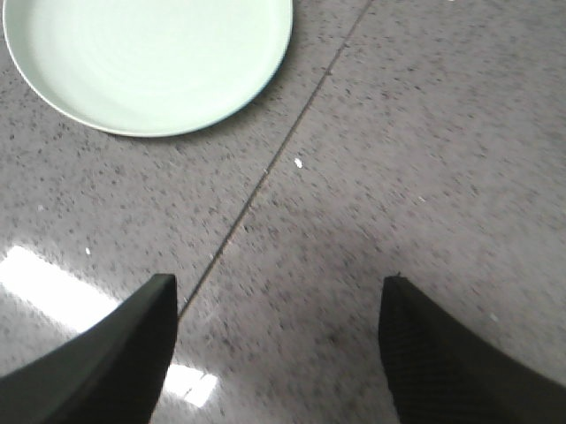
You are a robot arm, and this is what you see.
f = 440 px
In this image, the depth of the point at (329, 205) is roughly 291 mm.
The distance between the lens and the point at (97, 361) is 74 mm.
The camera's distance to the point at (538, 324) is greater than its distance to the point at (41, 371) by 213 mm.
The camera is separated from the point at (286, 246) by 280 mm.
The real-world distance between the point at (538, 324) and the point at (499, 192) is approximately 90 mm.
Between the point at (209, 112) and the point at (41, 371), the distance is 239 mm.
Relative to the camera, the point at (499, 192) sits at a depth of 308 mm.
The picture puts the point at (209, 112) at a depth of 294 mm.
